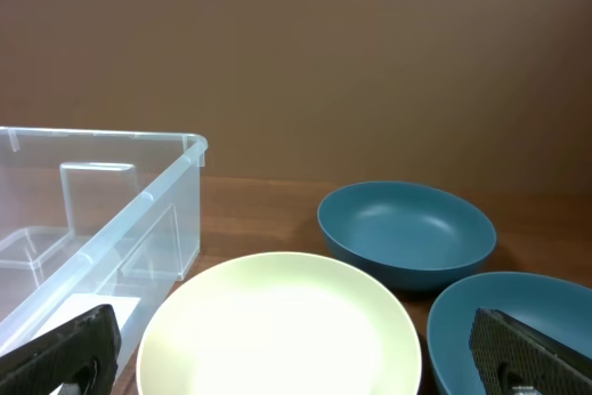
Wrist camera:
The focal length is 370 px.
Q1. Which lateral direction decreases the gripper's distance from the white bowl at (281, 325)?
A1. Left.

Q2. To be placed on the blue bowl at (405, 231), does the white bowl at (281, 325) have to go down or up in the frame?
A2. Up.

Q3. When the blue bowl at (405, 231) is moved to the white bowl at (281, 325), does it go right or left in the photo?
A3. Left.

